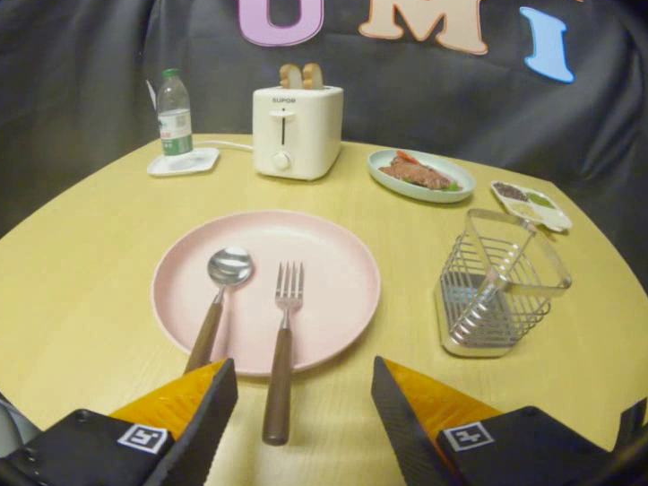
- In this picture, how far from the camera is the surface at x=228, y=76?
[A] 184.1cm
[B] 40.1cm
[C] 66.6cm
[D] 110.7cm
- C
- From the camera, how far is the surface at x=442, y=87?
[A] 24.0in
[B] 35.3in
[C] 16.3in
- A
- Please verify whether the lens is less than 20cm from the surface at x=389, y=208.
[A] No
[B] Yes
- A
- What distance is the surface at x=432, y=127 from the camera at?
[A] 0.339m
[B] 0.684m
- B
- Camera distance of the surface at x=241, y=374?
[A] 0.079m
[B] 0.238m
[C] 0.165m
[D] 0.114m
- C
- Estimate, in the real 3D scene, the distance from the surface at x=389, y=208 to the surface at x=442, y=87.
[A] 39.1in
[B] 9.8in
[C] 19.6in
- C
